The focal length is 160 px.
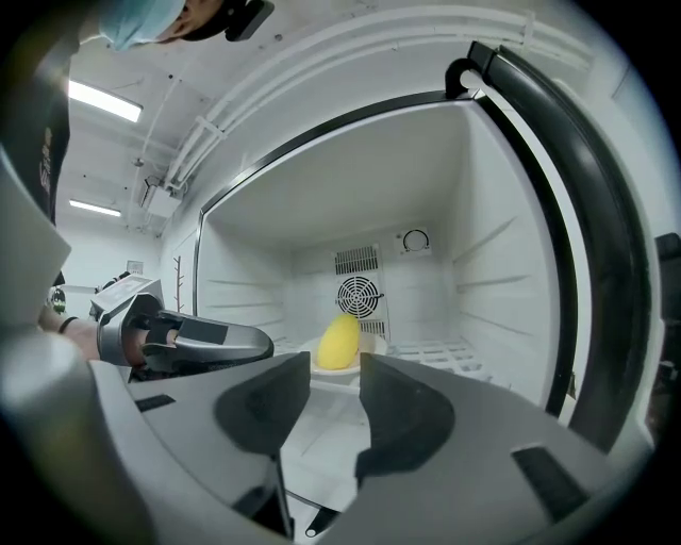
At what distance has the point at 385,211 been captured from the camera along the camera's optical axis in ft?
0.75

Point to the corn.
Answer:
[338,342]

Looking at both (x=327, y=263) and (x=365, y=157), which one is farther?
(x=327, y=263)

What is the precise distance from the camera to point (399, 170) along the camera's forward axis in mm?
148

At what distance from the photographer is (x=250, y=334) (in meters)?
0.11

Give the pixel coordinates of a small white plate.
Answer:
(367, 344)

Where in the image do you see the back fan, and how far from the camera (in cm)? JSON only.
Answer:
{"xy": [359, 295], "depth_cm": 28.9}

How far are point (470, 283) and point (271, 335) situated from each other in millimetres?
335

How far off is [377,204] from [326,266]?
0.16 m

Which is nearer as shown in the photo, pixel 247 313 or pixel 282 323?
pixel 247 313

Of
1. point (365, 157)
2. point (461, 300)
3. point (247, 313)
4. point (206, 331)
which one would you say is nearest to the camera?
point (206, 331)

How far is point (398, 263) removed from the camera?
0.27m

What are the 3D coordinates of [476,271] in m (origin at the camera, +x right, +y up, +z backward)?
(0.145, 0.004, -0.140)

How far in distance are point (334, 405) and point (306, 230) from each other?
35.2cm

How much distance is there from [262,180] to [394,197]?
0.534 feet

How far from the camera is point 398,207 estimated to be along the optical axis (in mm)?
216

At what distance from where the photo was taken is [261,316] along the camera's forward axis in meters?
0.28

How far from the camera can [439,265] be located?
239 mm

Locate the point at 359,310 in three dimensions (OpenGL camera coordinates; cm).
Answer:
(3.6, -6.4, -28.7)

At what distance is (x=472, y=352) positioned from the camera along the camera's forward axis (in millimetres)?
147

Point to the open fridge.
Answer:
[500, 267]
